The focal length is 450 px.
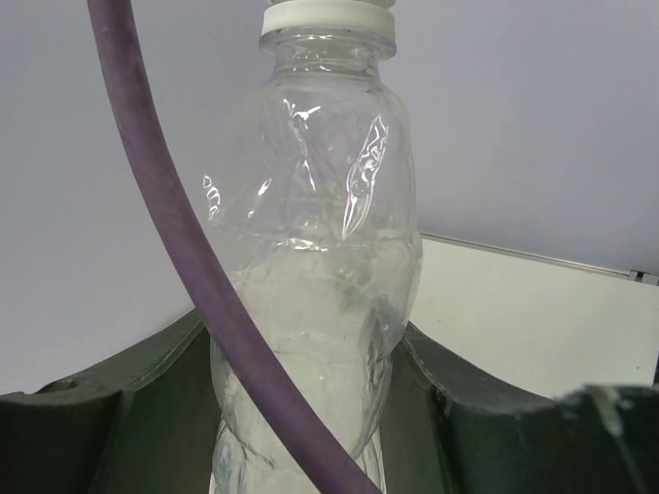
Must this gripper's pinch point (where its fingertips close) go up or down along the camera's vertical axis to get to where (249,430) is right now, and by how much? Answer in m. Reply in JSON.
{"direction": "down", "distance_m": 0.021}

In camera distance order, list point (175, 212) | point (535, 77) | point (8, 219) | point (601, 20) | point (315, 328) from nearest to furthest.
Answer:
point (175, 212)
point (315, 328)
point (8, 219)
point (601, 20)
point (535, 77)

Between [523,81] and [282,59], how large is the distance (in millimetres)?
763

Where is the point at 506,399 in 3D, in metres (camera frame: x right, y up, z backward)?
(0.027, -0.023, -0.067)

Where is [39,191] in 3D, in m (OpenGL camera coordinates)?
(-0.393, 0.075, -0.589)

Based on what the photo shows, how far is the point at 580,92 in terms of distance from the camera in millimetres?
704

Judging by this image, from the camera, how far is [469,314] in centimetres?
71.4

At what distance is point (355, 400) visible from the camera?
97 millimetres

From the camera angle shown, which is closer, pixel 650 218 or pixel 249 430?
pixel 249 430

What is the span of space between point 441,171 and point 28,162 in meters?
0.716

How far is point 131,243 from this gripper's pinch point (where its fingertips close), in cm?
65.0

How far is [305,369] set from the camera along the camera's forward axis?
0.312 ft

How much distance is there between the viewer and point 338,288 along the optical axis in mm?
93

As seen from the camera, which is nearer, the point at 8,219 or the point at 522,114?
the point at 8,219

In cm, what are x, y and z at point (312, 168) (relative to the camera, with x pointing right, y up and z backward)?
(-0.4, 1.6, -9.2)

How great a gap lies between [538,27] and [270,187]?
2.491 feet

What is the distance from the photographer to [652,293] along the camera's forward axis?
692mm

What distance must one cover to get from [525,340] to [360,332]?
63.0 centimetres

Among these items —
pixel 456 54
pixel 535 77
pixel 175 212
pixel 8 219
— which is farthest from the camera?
pixel 456 54

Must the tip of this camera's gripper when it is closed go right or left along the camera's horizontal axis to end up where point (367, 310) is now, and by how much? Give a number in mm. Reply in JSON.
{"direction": "right", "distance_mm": 18}

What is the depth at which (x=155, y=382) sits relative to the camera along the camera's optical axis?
7.7 centimetres

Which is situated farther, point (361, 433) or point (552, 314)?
point (552, 314)

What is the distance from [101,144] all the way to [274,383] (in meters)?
0.683

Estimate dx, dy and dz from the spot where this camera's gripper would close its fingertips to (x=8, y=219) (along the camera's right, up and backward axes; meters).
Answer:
(-0.410, 0.054, -0.417)

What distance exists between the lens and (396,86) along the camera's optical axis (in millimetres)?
885

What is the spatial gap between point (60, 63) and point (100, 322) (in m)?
0.385

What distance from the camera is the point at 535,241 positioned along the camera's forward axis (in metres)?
0.873
